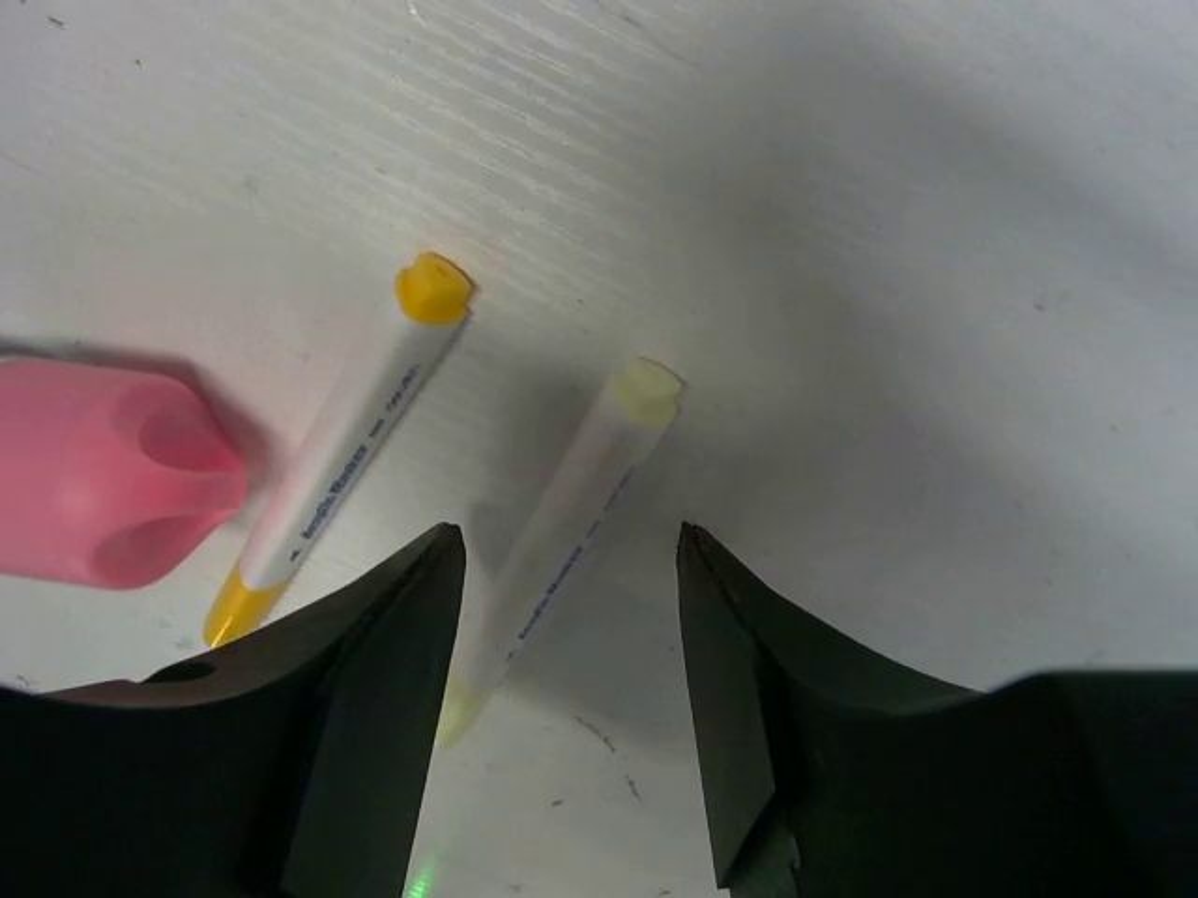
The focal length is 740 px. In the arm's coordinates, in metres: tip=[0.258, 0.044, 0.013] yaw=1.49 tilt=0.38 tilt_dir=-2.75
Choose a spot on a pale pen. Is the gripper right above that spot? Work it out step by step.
Pale pen: at (560, 524)
Going straight down, the gripper lands at: (573, 528)
Offset right in the image ≈ -0.003 m
Offset up in the image ≈ 0.001 m
Image right, in the arm's axes = (cos(yaw), sin(yaw)) = (cos(1.49), sin(1.49)) = (0.081, 0.997)
Image up, in the arm's axes = (-sin(yaw), cos(yaw)) = (-0.997, 0.081)
Move = offset right × image right + offset up × image up = -0.003 × (0.081, 0.997) + 0.001 × (-0.997, 0.081) = (-0.001, -0.003) m
Goal = tip + move = (0.258, 0.044) + (-0.001, -0.003) = (0.257, 0.041) m
Distance to move = √((-0.001)² + (-0.003)²) = 0.003 m
Lined up (within 0.02 m)? 0.003 < 0.02, so yes
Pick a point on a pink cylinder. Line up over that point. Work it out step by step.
Pink cylinder: at (103, 476)
Going straight down, the gripper lands at: (573, 528)
Offset right in the image ≈ -0.073 m
Offset up in the image ≈ 0.025 m
Image right, in the arm's axes = (cos(yaw), sin(yaw)) = (cos(1.49), sin(1.49)) = (0.081, 0.997)
Image up, in the arm's axes = (-sin(yaw), cos(yaw)) = (-0.997, 0.081)
Move = offset right × image right + offset up × image up = -0.073 × (0.081, 0.997) + 0.025 × (-0.997, 0.081) = (-0.031, -0.071) m
Goal = tip + move = (0.258, 0.044) + (-0.031, -0.071) = (0.227, -0.027) m
Distance to move = √((-0.031)² + (-0.071)²) = 0.077 m
Lined up already (within 0.02 m)? 0.077 ≥ 0.02, so no
